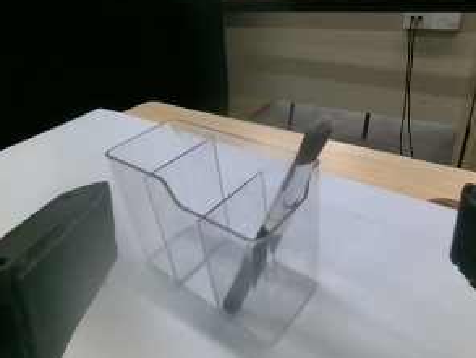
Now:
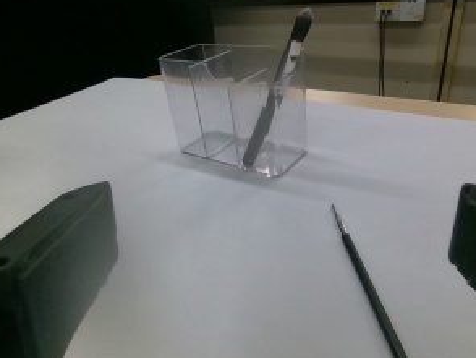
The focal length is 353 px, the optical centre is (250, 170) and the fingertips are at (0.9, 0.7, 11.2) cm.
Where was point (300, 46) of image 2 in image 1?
[310, 169]
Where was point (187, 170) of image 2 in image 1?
[150, 305]
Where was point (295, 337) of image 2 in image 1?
out of view
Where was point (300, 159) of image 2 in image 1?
[306, 303]
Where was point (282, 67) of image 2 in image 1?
[284, 195]
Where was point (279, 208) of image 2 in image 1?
out of view
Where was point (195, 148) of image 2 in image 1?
[161, 262]
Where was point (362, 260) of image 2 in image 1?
out of view
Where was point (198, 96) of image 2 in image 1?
[159, 215]
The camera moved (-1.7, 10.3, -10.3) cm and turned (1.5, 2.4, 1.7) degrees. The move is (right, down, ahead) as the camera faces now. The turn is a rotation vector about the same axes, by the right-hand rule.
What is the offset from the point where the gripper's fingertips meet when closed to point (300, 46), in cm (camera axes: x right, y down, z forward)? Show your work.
In image 1: (310, 169)
Lens distortion: small
Without the rotation = (310, 169) rotated by (-1.5, -2.4, -1.7) degrees = (295, 177)
Shift in y = 177 − 46 = 131 px
Pixels from centre = 177 − 170 = 7 px
Depth = (focal length × move down − pixels from centre × move ahead) / shift = (353 × 10.3 − 7 × (-10.3)) / 131 = (3635.9 − (-72.1)) / 131 = 3708 / 131 = 28.3 cm
Right of the camera = (x − centre x) × depth / focal length = (300 − 250) × 28.3 / 353 = 4.0 cm
Down from the camera = (y − centre y) × depth / focal length = (46 − 170) × 28.3 / 353 = -9.9 cm
Offset = (right, down, depth) − fingertips = (4.0, -9.9, 28.3) − (0.9, 0.7, 11.2) = (3.1, -10.6, 17.1) cm
Between the fingers? no
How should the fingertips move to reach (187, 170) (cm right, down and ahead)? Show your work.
In image 1: (150, 305)
Lens distortion: small
Without the rotation = (150, 305) rotated by (-1.5, -2.4, -1.7) degrees = (137, 321)
Shift in y = 321 − 170 = 151 px
Pixels from centre = 321 − 170 = 151 px
Depth = (focal length × move down − pixels from centre × move ahead) / shift = (353 × 10.3 − 151 × (-10.3)) / 151 = (3635.9 − (-1555.3)) / 151 = 5191.2 / 151 = 34.4 cm
Right of the camera = (x − centre x) × depth / focal length = (187 − 250) × 34.4 / 353 = -6.1 cm
Down from the camera = (y − centre y) × depth / focal length = (170 − 170) × 34.4 / 353 = 0.0 cm
Offset = (right, down, depth) − fingertips = (-6.1, 0.0, 34.4) − (0.9, 0.7, 11.2) = (-7.0, -0.7, 23.2) cm
Between the fingers? no
